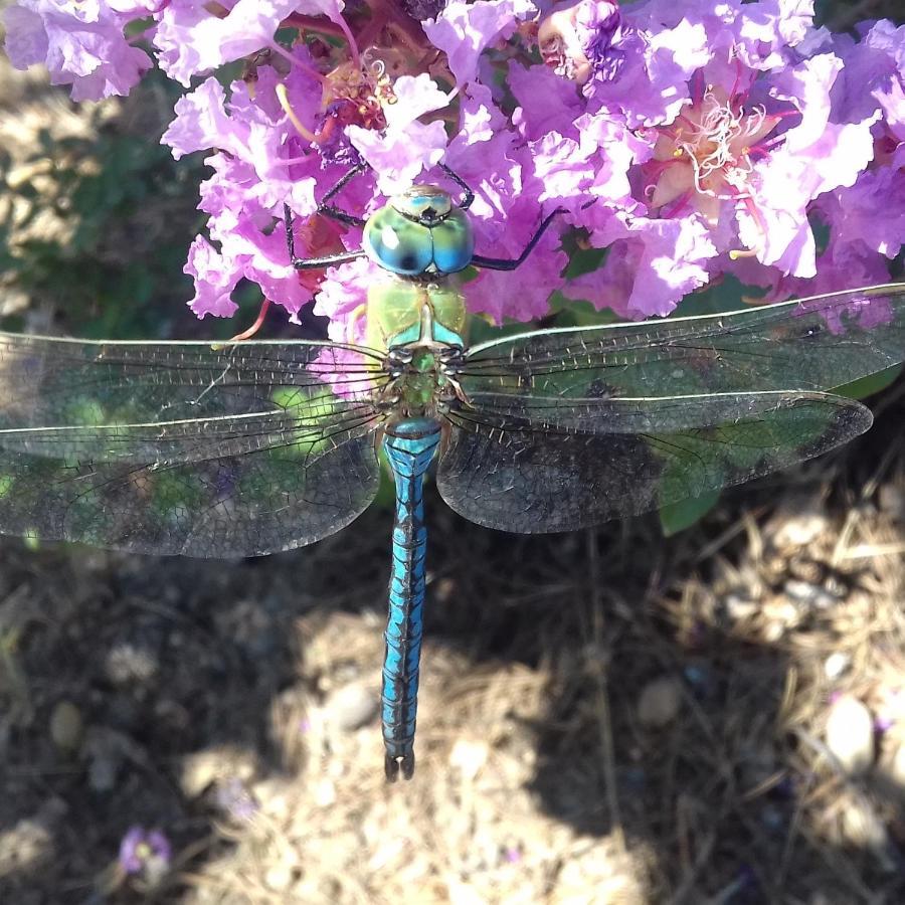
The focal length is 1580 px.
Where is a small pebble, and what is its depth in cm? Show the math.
Pixel: (851, 735)
Edge pixels: (845, 695), (857, 774)
Span in pixels = √((857 − 845)² + (774 − 695)²) = 80 px
True span ≈ 2.1 cm
Distance from the camera = focal length × true span / span in pixels = 1580 × 2.1 / 80 = 41.5 cm
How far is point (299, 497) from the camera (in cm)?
30.6
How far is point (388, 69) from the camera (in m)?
0.273
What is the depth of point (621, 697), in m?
0.430
